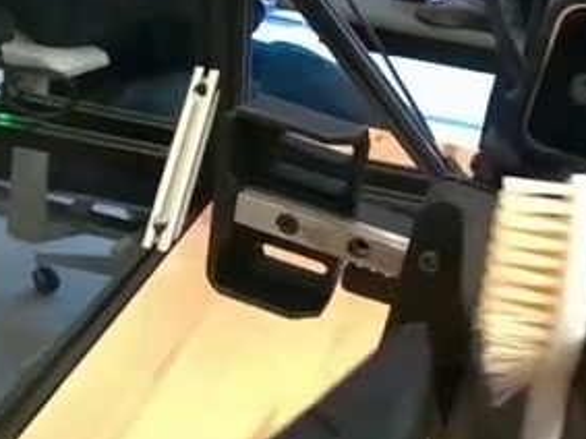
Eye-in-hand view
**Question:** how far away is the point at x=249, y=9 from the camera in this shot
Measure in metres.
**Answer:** 0.54

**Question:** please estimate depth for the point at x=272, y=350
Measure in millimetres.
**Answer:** 451

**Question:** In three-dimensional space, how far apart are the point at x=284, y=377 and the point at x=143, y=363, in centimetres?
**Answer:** 9

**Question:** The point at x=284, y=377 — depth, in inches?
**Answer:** 17

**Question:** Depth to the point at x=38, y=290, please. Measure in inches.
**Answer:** 67

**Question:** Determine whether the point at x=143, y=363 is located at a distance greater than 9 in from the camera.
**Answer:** Yes

